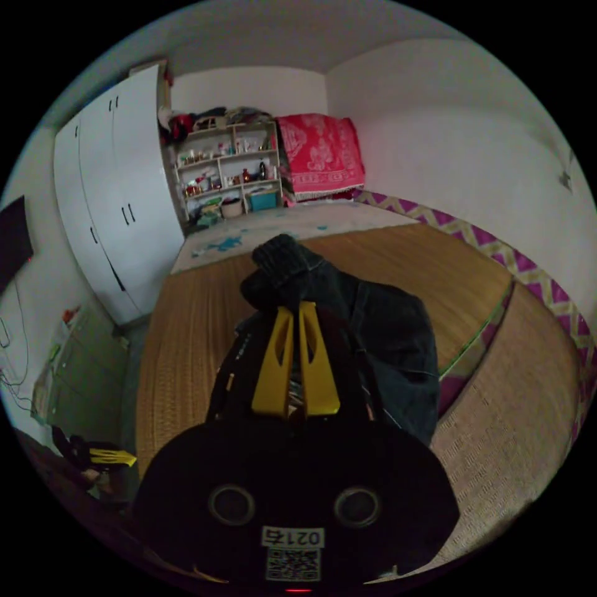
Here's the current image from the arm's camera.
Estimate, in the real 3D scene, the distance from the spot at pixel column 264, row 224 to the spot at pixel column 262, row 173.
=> ~109 centimetres
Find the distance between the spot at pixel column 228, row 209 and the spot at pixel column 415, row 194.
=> My estimate is 218 centimetres.
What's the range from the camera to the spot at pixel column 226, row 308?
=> 59 centimetres.
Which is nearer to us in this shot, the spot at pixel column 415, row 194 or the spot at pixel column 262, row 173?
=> The spot at pixel column 415, row 194 is nearer.
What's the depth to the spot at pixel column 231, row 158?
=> Around 172 centimetres.
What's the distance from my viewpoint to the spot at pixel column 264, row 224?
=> It's 143 centimetres away.
